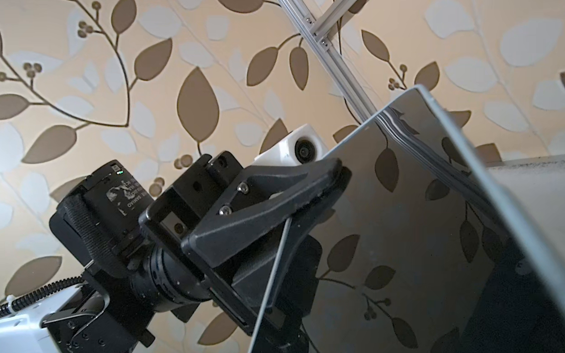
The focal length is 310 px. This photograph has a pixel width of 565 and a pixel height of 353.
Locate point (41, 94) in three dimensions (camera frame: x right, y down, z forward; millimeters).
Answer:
(-471, -148, 572)

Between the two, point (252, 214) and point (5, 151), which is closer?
point (252, 214)

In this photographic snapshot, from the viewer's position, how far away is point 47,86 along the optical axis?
0.58 m

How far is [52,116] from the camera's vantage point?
578mm

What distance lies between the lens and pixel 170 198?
7.54 inches

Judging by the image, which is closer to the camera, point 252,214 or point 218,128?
point 252,214

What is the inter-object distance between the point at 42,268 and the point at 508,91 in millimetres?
901

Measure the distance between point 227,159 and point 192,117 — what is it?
49.6cm

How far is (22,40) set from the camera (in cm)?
56.5

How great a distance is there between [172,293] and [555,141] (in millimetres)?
640

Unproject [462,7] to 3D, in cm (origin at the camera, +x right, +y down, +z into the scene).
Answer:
(27.7, -24.2, 52.2)

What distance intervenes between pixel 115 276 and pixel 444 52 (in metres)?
0.62

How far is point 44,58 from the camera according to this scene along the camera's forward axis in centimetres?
57.7

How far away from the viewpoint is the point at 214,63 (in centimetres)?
70.4

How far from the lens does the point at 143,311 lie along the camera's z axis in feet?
0.77

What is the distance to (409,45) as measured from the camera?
2.063ft

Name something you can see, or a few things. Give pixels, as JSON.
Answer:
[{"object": "glass", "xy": [406, 267]}]
